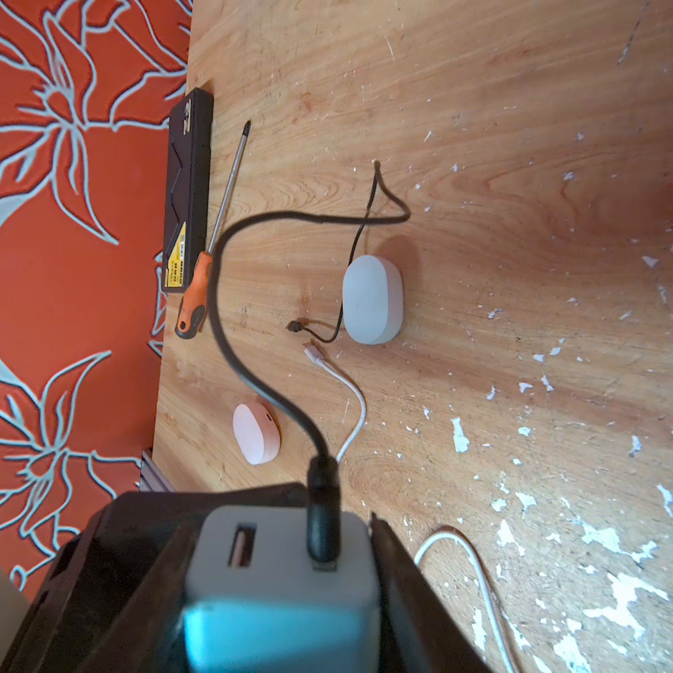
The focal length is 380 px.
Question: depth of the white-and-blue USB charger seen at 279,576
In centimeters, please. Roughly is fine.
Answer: About 7 cm.

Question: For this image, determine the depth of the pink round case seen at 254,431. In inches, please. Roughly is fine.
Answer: About 14 in.

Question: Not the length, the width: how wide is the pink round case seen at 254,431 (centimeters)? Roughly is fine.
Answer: About 5 cm.

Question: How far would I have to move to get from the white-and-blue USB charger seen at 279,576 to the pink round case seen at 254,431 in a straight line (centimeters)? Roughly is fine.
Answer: About 30 cm.

